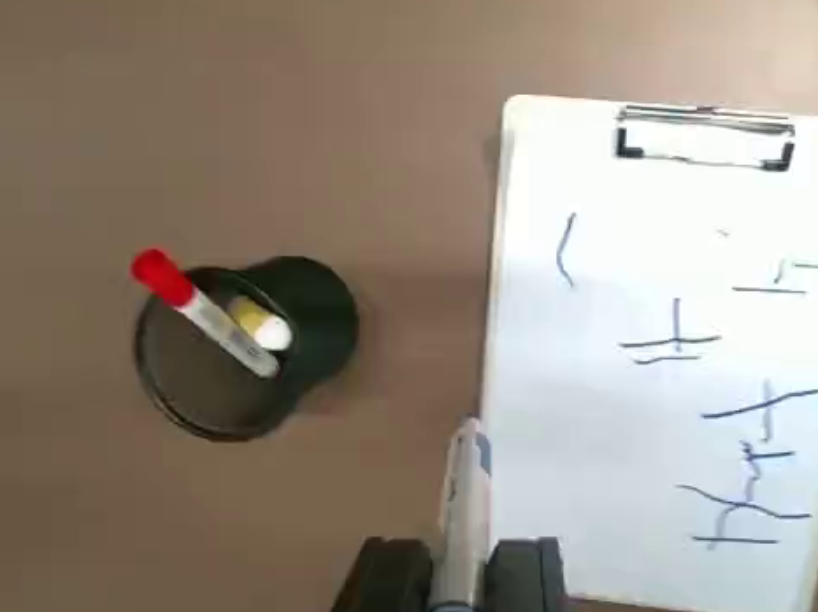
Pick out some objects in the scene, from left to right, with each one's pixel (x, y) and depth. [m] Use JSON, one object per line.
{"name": "red marker", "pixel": [155, 269], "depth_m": 0.290}
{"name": "black cup", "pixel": [200, 388], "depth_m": 0.342}

